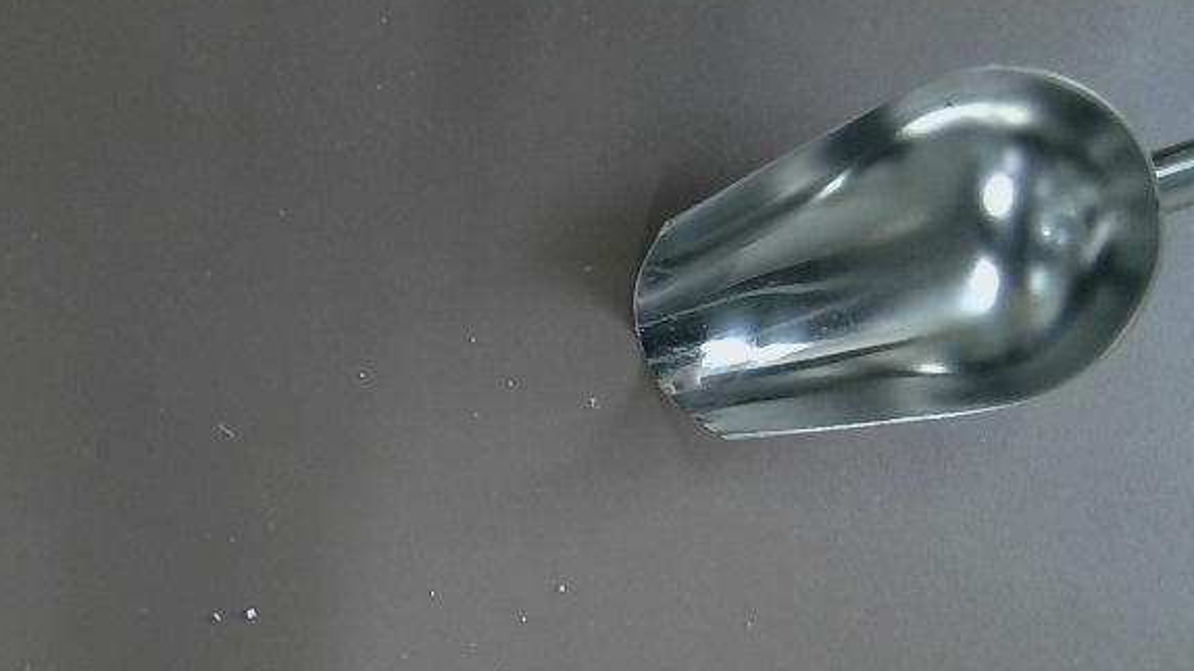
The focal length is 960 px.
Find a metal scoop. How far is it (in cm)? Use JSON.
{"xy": [922, 255], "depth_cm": 29.2}
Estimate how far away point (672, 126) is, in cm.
31.0
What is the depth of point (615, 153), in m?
0.310
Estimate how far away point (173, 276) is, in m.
0.307
